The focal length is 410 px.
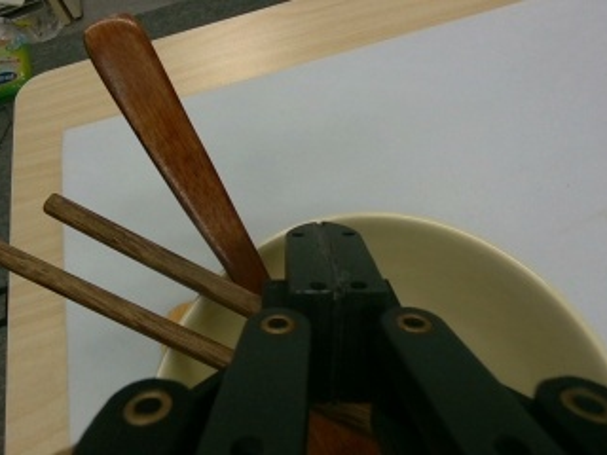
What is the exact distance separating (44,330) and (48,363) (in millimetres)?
18

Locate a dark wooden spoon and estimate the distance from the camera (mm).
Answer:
(167, 133), 113 mm

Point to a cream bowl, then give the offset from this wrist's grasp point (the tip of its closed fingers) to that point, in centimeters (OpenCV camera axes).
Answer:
(492, 275), offset (5.2, 0.7, 1.1)

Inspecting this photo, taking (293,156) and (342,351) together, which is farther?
(293,156)

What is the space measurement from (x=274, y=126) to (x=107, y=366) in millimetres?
150

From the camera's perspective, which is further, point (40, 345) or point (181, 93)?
point (181, 93)

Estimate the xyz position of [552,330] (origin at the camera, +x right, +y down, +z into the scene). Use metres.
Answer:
(0.069, 0.029, 0.116)

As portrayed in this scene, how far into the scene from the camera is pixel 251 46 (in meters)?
0.296

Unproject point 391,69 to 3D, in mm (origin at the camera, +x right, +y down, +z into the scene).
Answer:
(52, -95, 248)

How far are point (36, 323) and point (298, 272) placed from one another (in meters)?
0.193

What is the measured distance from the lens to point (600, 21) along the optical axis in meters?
0.254

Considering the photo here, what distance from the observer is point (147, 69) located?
11.0 centimetres

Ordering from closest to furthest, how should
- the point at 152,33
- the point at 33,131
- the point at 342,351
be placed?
the point at 342,351, the point at 33,131, the point at 152,33

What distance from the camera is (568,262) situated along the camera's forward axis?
18.9 cm

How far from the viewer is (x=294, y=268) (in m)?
0.087

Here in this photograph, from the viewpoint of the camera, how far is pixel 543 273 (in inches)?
7.40

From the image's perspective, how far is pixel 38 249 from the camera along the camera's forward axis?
0.759 feet

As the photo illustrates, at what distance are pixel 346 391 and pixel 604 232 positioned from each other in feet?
0.576

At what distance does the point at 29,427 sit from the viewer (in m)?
0.188
